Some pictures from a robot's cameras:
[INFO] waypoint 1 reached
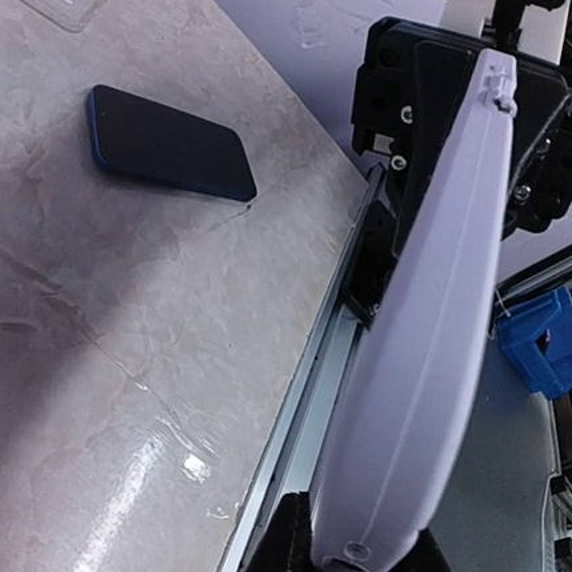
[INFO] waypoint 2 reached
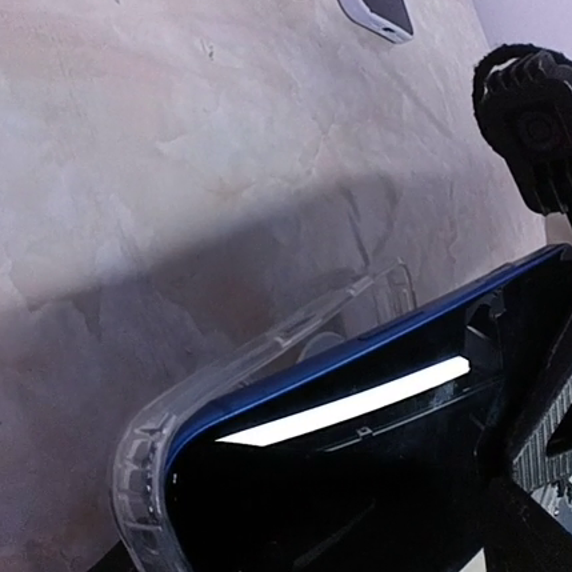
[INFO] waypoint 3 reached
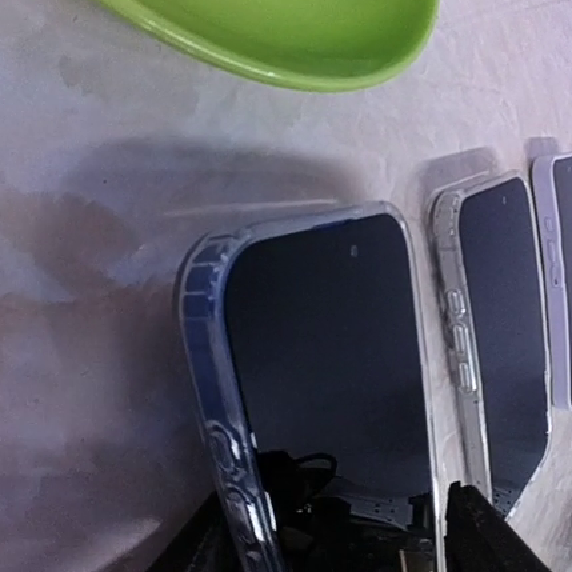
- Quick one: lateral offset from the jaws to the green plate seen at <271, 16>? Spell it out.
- Left seventeen millimetres.
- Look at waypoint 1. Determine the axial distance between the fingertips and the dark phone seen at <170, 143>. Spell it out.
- Two hundred fifty-seven millimetres.
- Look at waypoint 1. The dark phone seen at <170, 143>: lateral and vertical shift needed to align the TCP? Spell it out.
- Left one hundred eighteen millimetres / up thirty-six millimetres.
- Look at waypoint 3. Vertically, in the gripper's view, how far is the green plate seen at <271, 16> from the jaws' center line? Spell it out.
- Up ninety-nine millimetres.
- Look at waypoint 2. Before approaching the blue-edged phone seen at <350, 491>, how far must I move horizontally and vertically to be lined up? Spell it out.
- Right one millimetre / up seventeen millimetres.
